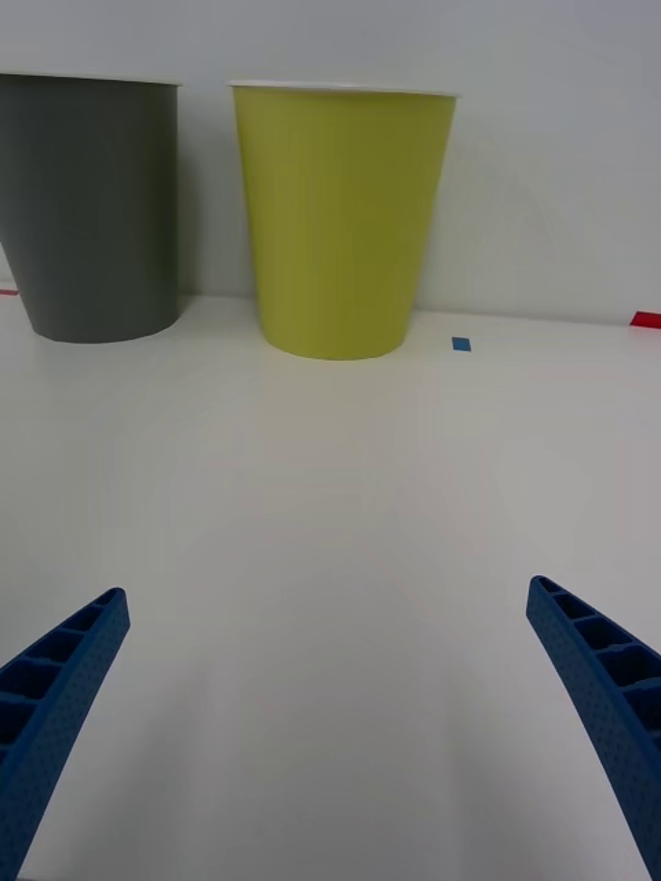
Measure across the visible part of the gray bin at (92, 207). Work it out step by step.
Real size ≈ 23.3 cm
Edge pixels: (90, 79), (90, 343)
Size in the image = 343 - 79 = 264 px
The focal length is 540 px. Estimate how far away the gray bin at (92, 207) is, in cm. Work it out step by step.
Distance = focal length · real size / size in the image = 540 · 23.3 / 264 = 47.7 cm
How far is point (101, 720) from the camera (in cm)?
22.2
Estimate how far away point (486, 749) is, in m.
0.218
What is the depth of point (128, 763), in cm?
20.7
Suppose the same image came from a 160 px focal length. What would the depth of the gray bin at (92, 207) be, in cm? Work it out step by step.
Distance = focal length · real size / size in the image = 160 · 23.3 / 264 = 14.1 cm
